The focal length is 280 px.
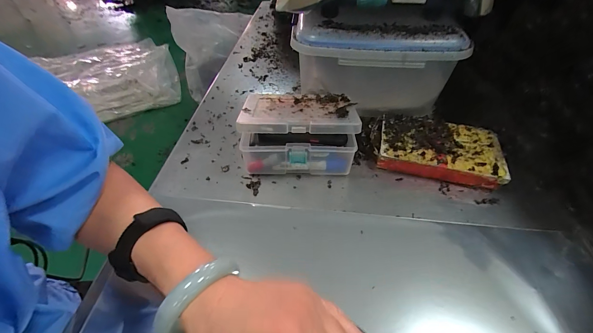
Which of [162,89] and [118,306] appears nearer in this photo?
[118,306]

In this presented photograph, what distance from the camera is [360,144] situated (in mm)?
504

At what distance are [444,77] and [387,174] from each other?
196 millimetres

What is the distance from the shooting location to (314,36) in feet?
1.581

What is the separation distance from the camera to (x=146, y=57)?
7.341 ft

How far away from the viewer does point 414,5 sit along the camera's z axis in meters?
0.462

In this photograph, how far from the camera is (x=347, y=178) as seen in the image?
1.523 feet

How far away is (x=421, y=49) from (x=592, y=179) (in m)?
0.303

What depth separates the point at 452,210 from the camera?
1.355 ft

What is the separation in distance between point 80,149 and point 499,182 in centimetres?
52.3

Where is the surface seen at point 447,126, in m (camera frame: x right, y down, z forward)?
(0.262, -0.069, 0.487)

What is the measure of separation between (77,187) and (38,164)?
0.034 metres

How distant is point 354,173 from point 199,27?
1.158m

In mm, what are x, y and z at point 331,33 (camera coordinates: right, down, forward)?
(59, -225, 475)

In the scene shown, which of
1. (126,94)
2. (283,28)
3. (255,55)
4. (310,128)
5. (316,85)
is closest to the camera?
(310,128)

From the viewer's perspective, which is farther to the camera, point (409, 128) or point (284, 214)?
point (409, 128)

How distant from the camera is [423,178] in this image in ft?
1.496

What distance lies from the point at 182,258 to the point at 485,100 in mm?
641

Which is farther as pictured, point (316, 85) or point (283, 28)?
point (283, 28)

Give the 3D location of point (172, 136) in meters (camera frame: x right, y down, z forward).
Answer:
(-0.715, -0.171, 1.622)

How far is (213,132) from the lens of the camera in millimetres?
558

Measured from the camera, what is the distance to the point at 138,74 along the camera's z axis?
1.835 metres

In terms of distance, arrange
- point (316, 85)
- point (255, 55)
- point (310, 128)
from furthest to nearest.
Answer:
point (255, 55), point (316, 85), point (310, 128)
